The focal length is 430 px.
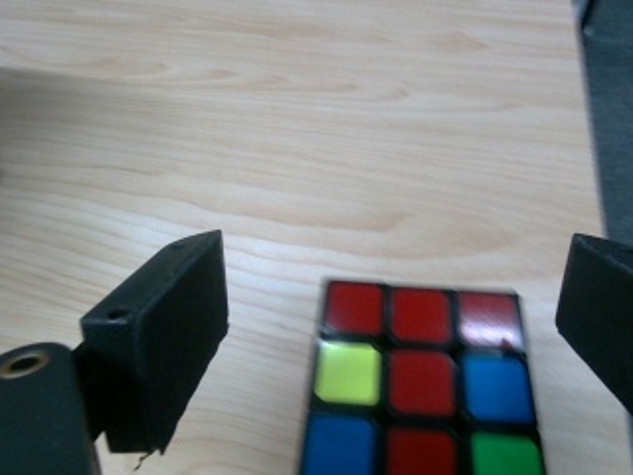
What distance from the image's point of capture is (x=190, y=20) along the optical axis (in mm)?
339

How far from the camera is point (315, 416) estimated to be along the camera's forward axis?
102 millimetres

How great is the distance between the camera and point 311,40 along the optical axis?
1.010ft

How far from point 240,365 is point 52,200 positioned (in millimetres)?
144

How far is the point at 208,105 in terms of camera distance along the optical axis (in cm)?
27.3

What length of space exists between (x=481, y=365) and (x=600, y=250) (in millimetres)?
43

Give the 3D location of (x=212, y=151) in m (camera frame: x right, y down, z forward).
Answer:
(-0.058, -0.048, 0.247)

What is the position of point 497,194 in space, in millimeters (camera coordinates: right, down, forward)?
(91, -21, 209)

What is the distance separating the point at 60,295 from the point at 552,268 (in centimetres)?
21.9

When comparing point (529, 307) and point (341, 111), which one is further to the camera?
point (341, 111)

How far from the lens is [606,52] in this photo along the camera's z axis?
51.77 inches

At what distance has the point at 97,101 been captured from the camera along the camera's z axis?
11.23 inches

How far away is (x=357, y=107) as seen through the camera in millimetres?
259

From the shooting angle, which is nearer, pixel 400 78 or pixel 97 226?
pixel 97 226

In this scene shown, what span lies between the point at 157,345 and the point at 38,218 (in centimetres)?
20.2

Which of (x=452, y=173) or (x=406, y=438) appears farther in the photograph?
(x=452, y=173)

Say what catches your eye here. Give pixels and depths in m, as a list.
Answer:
- puzzle cube (422, 384): 0.104 m

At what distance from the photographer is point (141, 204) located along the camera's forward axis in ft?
0.748
